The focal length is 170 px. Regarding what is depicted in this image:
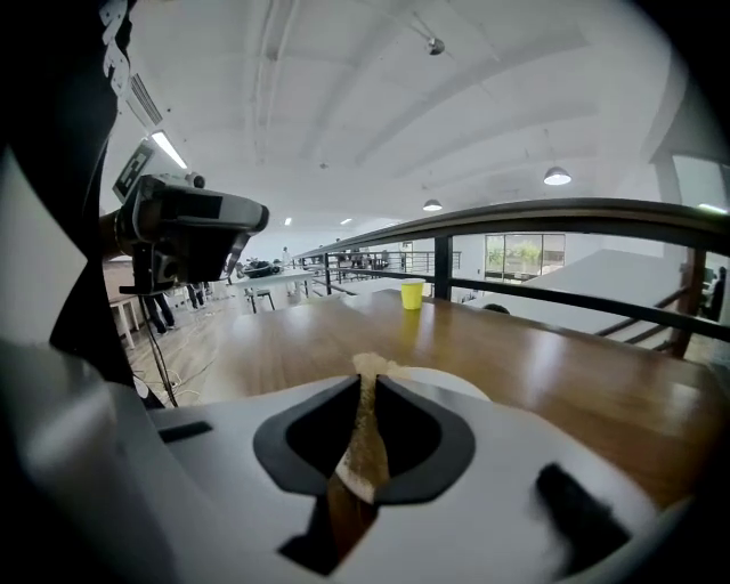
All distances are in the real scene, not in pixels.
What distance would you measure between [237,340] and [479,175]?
586.8 centimetres

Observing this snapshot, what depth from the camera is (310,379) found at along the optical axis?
20.6 cm

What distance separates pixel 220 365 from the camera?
218 millimetres

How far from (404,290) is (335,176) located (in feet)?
15.579

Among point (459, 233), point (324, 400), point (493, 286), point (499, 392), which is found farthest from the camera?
point (459, 233)

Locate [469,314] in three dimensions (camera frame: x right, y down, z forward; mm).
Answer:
(251, 57, 395)

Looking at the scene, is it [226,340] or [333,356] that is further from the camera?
[226,340]

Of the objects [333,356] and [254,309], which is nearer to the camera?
[333,356]

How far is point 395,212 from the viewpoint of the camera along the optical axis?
17.424 feet

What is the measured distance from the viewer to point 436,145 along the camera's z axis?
3104mm

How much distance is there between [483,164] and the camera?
334.9 centimetres

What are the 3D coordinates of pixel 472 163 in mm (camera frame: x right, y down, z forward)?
(2662, -3298, 3423)

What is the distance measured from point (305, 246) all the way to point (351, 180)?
2.445m

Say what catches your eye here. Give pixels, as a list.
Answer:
- plate [447,386]

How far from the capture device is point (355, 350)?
0.277 m

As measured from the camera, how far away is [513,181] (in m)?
3.489

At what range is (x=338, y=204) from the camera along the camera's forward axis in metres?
4.570

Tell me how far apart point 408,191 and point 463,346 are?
582.2cm
